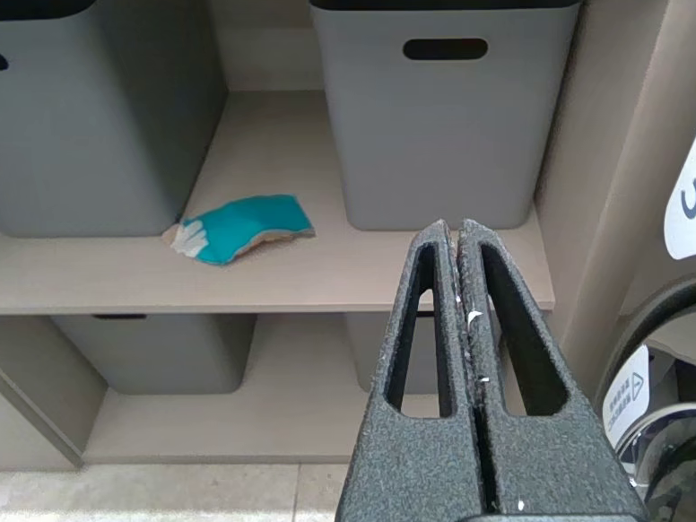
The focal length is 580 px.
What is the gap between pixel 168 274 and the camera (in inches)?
28.97

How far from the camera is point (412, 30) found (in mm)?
525

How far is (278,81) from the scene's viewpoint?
959mm

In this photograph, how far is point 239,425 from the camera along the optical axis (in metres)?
1.04

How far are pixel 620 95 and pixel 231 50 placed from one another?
663mm

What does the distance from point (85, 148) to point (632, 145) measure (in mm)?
562

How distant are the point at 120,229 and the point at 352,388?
499 mm

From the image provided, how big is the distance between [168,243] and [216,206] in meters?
0.08

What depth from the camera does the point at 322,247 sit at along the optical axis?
2.438ft

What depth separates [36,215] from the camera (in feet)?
2.48

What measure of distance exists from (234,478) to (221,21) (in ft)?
2.44

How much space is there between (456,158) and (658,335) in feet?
1.07

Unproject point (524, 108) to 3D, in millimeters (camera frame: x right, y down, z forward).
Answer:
(181, -157, 579)

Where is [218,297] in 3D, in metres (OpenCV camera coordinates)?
(-0.151, 0.043, 0.705)

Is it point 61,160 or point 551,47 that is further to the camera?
point 61,160

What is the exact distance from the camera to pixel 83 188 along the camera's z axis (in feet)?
2.35

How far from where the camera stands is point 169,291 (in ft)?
2.36

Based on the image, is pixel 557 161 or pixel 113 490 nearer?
pixel 557 161

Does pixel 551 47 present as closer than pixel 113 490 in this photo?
Yes

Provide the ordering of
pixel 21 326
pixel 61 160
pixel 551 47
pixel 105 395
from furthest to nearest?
pixel 105 395
pixel 21 326
pixel 61 160
pixel 551 47

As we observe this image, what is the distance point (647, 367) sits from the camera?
1.260ft

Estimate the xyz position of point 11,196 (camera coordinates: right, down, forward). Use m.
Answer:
(-0.400, -0.077, 0.732)

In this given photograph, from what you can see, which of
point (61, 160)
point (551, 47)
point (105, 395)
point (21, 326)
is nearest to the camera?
point (551, 47)
